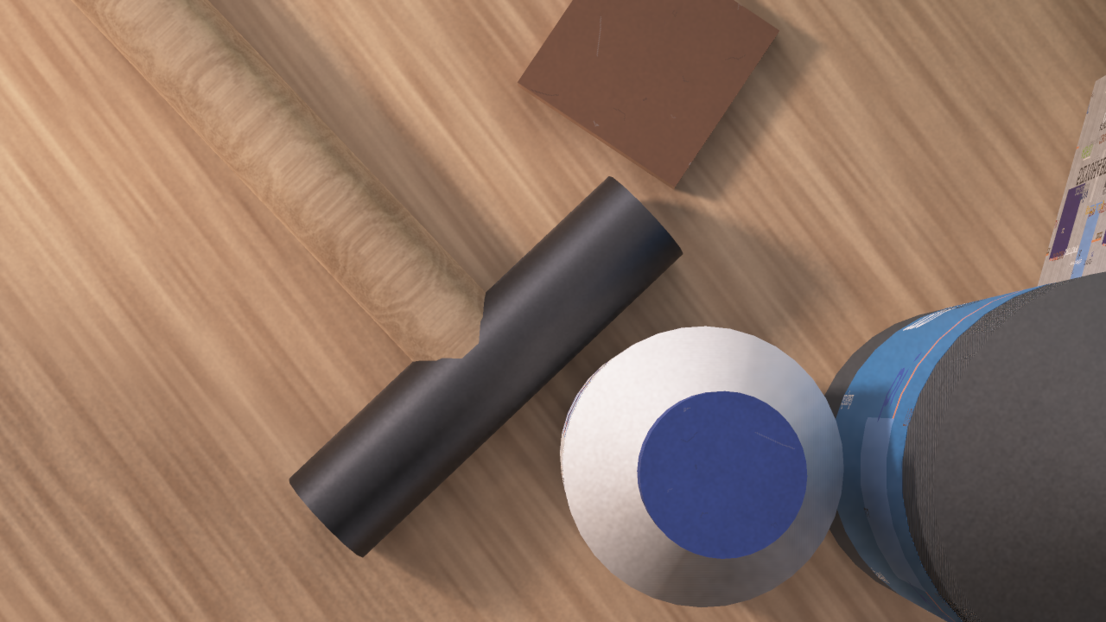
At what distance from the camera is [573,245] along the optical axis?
559mm

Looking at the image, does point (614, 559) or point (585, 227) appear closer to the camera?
point (614, 559)

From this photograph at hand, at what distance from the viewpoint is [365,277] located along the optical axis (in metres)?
0.560

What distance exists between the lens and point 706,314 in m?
0.583

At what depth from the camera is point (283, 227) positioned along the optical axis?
22.99 inches

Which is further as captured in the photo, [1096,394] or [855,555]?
[855,555]

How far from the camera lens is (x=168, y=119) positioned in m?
0.585

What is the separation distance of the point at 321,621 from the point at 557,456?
0.240 ft

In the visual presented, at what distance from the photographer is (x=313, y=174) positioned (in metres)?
0.559

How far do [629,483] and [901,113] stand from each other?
189mm

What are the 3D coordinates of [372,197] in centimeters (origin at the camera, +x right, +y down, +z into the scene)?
(-4.4, -2.8, 56.2)

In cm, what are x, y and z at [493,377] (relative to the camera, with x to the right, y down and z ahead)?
(-1.4, 1.6, 55.6)

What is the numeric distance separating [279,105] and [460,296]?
0.213 ft

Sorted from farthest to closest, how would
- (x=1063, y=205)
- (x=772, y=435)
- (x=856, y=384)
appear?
1. (x=1063, y=205)
2. (x=856, y=384)
3. (x=772, y=435)

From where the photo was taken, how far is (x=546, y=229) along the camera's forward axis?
0.584 metres

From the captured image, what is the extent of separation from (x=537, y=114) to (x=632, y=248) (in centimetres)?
5.0

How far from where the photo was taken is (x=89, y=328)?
583 millimetres
